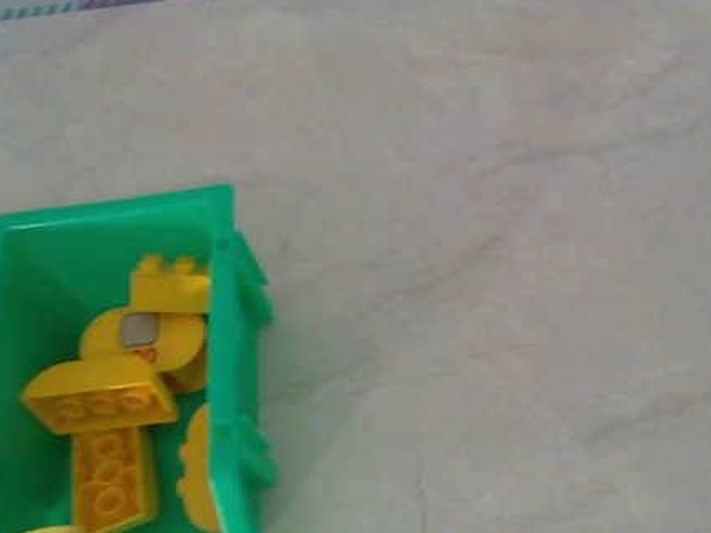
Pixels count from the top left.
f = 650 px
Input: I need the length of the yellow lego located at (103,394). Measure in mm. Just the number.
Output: 65
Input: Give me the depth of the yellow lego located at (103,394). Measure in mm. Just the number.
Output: 302
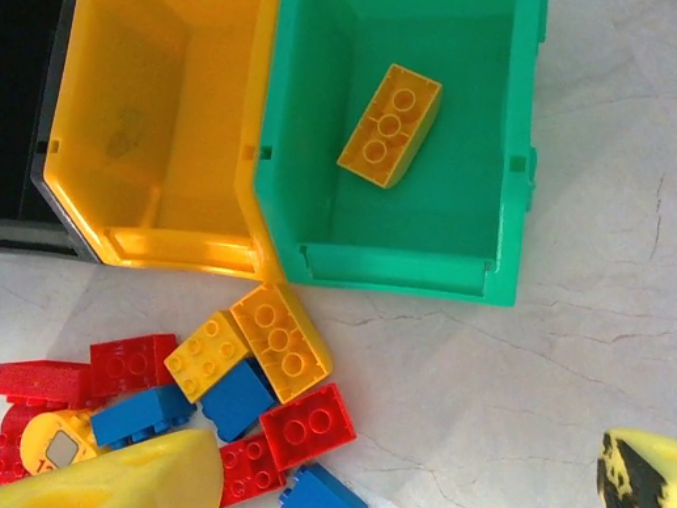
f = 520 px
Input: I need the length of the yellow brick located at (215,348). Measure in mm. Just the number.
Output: 49
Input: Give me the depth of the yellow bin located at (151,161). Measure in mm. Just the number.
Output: 322
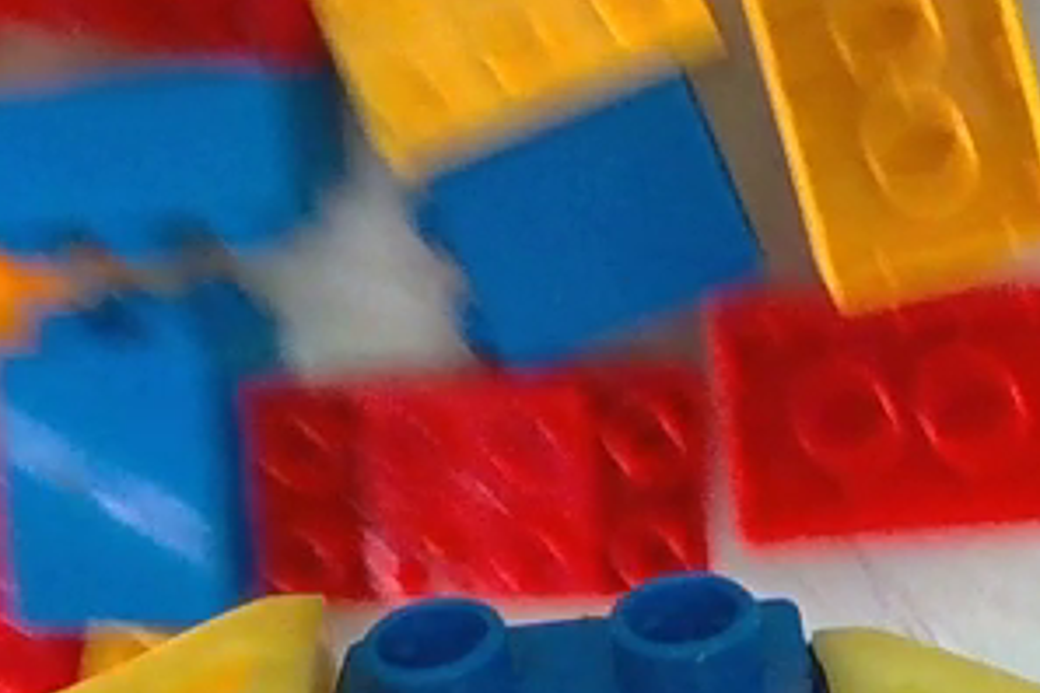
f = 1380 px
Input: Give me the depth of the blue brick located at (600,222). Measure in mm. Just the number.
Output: 186
